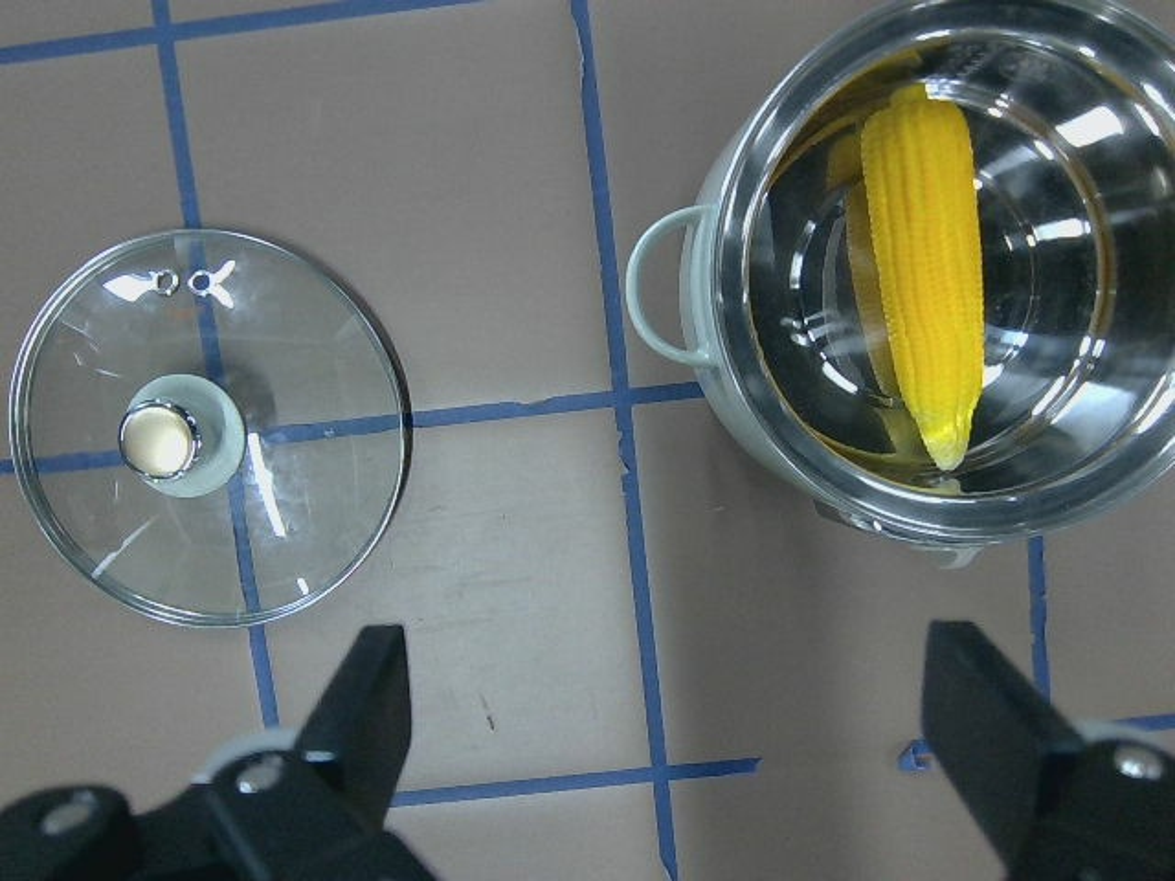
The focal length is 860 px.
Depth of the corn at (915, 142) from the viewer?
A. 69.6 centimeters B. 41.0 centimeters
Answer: B
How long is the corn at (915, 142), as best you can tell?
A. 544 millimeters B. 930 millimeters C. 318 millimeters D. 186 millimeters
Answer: D
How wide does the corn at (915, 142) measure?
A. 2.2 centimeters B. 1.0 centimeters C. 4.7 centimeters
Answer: C
